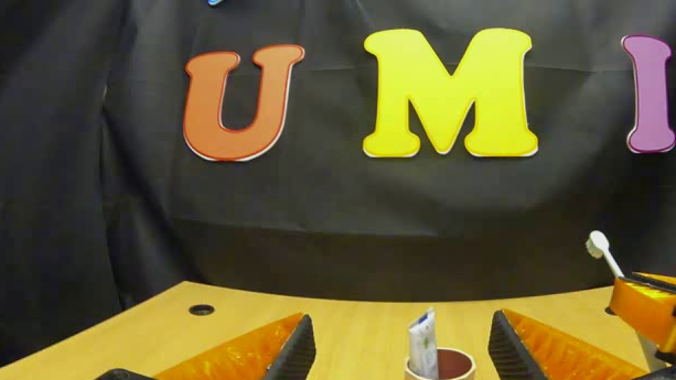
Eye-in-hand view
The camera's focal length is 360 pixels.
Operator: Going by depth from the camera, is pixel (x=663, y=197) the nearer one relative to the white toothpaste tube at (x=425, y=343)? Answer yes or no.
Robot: No.
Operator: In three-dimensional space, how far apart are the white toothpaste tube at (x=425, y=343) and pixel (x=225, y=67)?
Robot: The distance is about 27.7 inches.
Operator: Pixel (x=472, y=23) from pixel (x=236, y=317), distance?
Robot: Looks like 30.5 inches.
